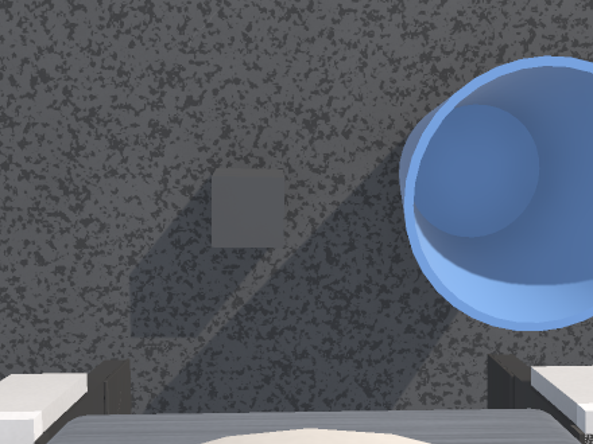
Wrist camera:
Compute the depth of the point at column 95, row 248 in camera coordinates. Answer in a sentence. The camera is separated from the point at column 95, row 248 by 29.8 centimetres.
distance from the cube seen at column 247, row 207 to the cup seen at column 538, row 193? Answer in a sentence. A string stretched from the cube seen at column 247, row 207 to the cup seen at column 538, row 193 would measure 12.4 centimetres.
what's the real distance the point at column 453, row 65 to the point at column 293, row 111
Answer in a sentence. The distance from the point at column 453, row 65 to the point at column 293, row 111 is 6.9 centimetres.
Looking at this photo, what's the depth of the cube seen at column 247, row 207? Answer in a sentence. From where the picture was taken, the cube seen at column 247, row 207 is about 26.9 centimetres away.
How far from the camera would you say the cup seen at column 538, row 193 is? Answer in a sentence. The camera is separated from the cup seen at column 538, row 193 by 29.6 centimetres.
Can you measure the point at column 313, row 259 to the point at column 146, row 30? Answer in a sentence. The Euclidean distance from the point at column 313, row 259 to the point at column 146, row 30 measures 11.6 centimetres.
